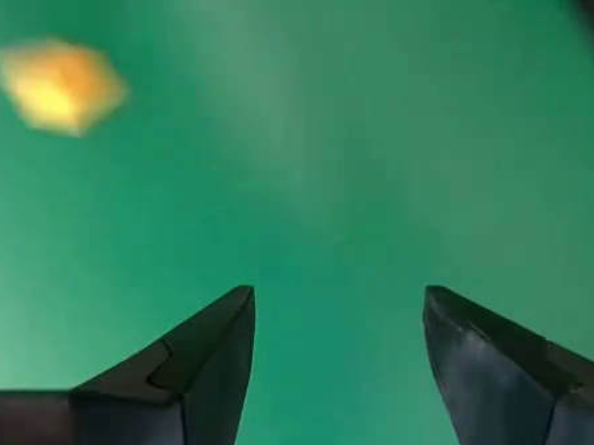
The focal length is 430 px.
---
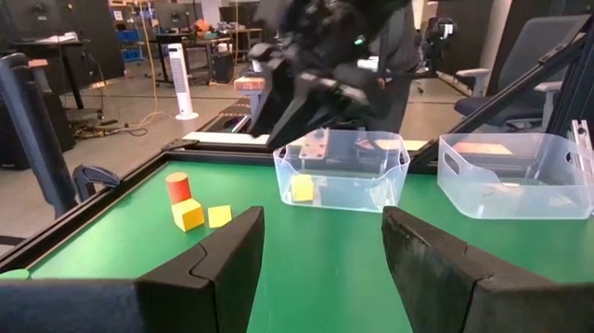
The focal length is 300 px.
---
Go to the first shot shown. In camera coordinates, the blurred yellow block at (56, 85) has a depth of 9 inches.
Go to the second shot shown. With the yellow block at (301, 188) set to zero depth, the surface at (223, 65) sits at 185 inches.
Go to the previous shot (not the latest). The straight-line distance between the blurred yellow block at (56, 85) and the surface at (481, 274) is 10 inches.
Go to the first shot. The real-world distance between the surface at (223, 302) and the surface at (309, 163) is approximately 5 inches.
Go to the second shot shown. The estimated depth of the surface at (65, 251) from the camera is 15 inches.
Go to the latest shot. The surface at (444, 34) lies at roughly 50 inches from the camera.
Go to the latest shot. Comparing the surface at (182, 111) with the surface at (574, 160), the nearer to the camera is the surface at (574, 160).
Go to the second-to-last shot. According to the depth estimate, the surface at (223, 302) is 4 inches from the camera.
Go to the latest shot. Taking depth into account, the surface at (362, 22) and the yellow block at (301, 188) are 9 inches apart.
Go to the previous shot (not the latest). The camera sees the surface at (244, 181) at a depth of 9 inches.
